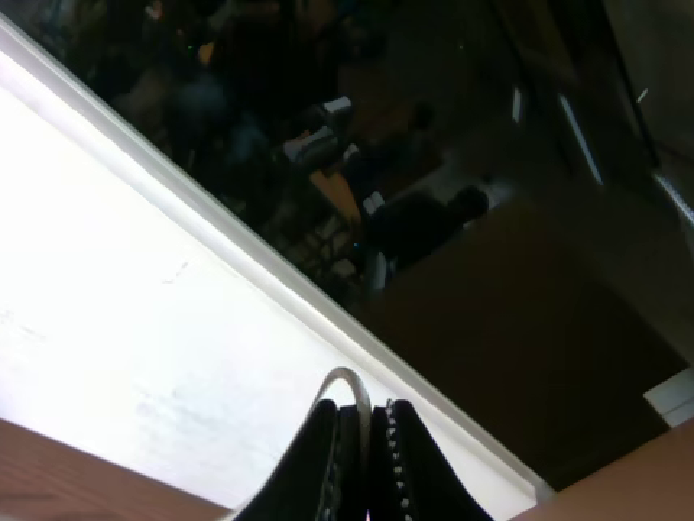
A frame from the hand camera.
[request] In terms of depth, which comes first from the camera: the spot at pixel (480, 133) or the spot at pixel (275, 170)?
[reply] The spot at pixel (275, 170)
[request] I'd like to know which is nearer the camera: the spot at pixel (262, 251) or the spot at pixel (67, 436).
[reply] The spot at pixel (262, 251)
[request] Figure out the depth difference between the spot at pixel (472, 126) and the closer spot at pixel (245, 139)
(in metres)
[reply] 0.176 metres
